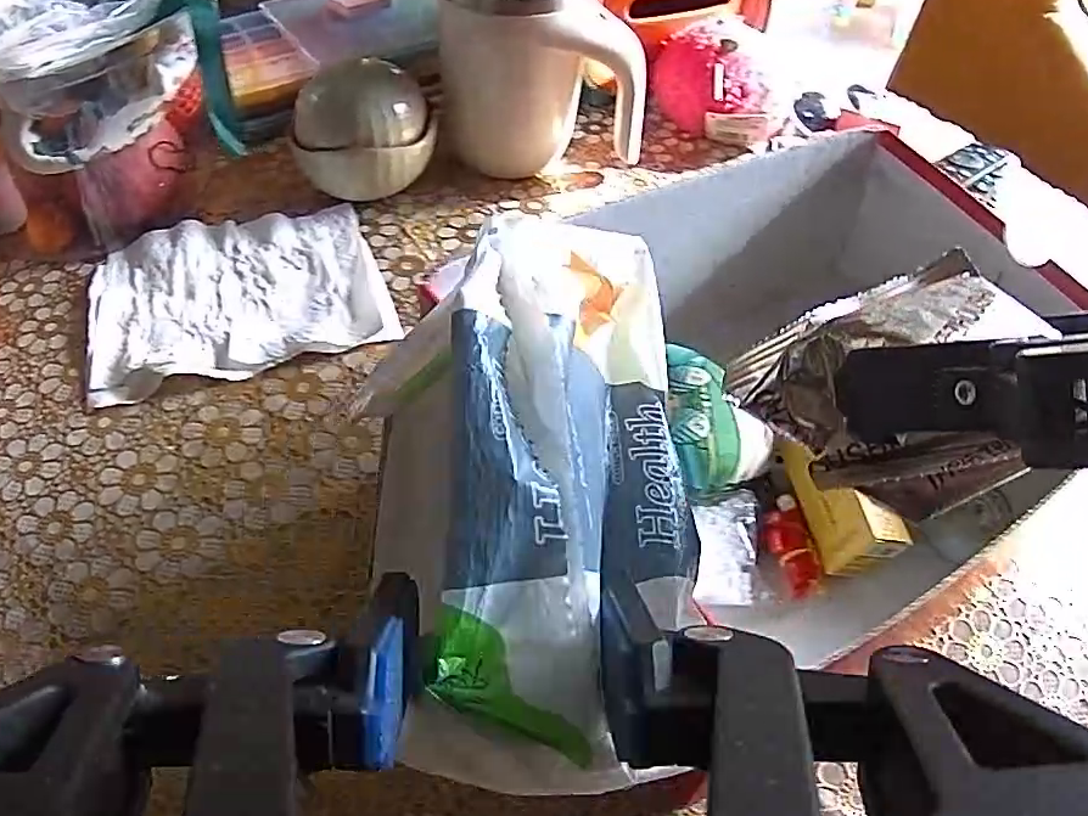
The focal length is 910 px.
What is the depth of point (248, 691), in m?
0.086
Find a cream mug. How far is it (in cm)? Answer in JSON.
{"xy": [522, 18], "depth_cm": 50.2}
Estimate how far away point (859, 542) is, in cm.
35.7
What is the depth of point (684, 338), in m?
0.479
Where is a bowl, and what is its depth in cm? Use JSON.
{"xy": [346, 172], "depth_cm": 53.7}
